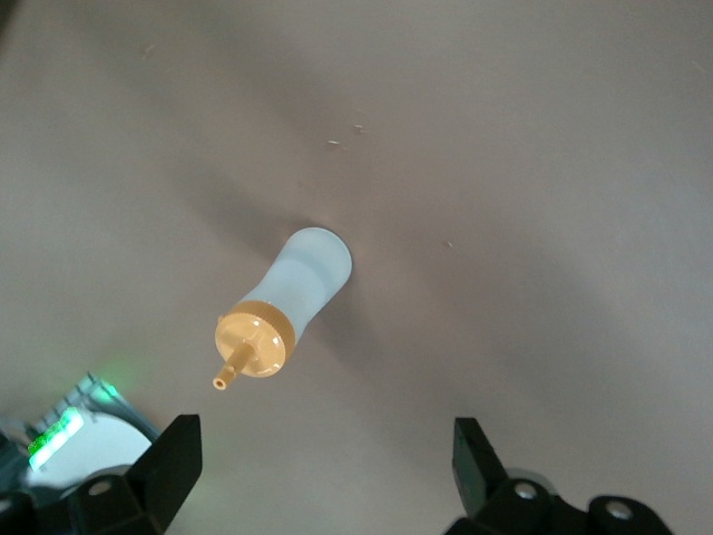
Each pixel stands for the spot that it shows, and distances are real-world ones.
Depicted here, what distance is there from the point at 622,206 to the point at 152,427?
0.637m

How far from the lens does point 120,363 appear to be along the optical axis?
57.0cm

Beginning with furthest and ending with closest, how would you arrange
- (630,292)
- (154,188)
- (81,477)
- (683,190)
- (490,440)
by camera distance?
1. (81,477)
2. (490,440)
3. (154,188)
4. (630,292)
5. (683,190)

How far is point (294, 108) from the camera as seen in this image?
1.251ft

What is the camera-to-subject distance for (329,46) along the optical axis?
35.4cm

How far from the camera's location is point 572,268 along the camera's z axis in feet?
1.259

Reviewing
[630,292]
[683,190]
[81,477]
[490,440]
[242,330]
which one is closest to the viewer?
[242,330]

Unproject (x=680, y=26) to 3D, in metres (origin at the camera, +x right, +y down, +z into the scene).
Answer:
(0.223, -0.169, 0.298)

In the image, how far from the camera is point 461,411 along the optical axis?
47.6 cm

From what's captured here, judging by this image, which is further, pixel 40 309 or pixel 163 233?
pixel 40 309

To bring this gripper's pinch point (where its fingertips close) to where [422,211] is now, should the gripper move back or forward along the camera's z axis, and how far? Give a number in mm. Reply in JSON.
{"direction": "forward", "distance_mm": 230}

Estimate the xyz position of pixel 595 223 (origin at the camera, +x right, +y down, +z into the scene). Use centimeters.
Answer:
(20.1, -3.9, 36.4)

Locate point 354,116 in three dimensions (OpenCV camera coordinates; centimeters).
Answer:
(-0.4, -13.2, 37.2)

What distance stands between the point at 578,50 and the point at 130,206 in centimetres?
44.5

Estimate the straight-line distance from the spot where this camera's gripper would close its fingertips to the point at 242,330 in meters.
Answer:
0.151

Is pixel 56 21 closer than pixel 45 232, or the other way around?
pixel 56 21

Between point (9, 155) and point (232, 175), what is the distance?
0.268 m

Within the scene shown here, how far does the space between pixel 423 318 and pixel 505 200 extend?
142 millimetres

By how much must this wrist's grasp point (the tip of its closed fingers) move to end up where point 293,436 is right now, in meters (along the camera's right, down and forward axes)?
(-0.073, 0.155, 0.388)

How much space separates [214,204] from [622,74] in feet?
1.222

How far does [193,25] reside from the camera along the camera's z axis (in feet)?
1.217

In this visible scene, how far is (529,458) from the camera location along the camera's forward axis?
1.580 feet

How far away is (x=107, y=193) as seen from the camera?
46.3 cm

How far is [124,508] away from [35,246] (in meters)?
0.547

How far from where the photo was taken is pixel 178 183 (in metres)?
0.439

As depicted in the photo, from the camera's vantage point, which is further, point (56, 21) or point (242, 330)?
point (56, 21)

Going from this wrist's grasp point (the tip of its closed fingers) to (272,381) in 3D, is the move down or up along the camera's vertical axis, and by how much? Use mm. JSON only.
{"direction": "down", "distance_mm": 76}
